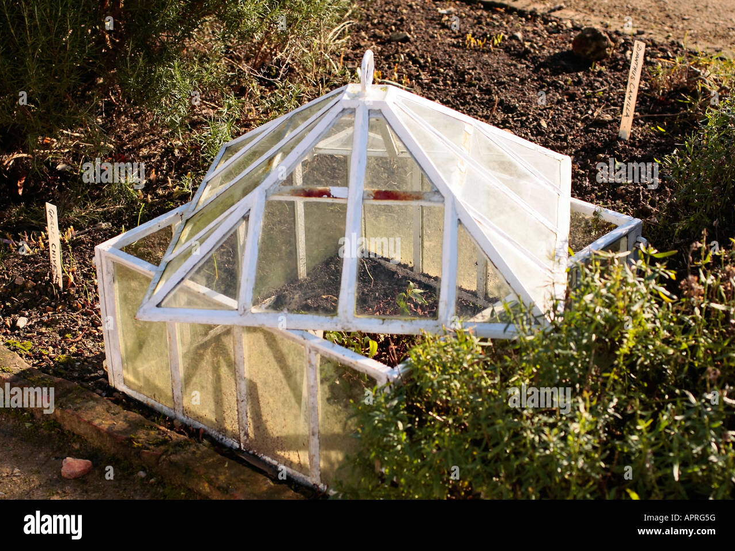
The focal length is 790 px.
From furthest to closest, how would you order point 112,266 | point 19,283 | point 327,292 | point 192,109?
point 192,109 → point 19,283 → point 112,266 → point 327,292

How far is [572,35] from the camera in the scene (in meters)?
7.61

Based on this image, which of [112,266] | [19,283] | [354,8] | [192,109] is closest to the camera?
[112,266]

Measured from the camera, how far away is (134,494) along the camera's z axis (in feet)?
13.0

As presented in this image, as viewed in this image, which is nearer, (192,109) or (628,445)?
(628,445)

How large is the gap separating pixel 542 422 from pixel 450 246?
92cm

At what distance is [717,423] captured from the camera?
277cm

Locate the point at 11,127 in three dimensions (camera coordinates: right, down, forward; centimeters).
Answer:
(-252, -105, 562)

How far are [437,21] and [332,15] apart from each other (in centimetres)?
152

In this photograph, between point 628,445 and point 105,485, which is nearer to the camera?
point 628,445

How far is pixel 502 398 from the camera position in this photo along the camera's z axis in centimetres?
300

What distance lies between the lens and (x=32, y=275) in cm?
542

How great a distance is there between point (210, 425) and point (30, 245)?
2.40 meters

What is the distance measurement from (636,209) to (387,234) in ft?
6.72

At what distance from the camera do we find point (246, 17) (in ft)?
18.9

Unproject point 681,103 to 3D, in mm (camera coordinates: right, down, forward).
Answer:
(2587, -1417, 6513)

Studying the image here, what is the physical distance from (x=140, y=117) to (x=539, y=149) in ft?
11.0

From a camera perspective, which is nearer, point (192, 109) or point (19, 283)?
point (19, 283)

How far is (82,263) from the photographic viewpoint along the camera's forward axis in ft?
18.1

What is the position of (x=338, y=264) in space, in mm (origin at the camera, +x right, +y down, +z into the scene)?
(-141, -55, 3883)

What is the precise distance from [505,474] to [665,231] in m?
2.84

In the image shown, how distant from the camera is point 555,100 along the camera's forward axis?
672cm

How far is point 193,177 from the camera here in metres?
6.06
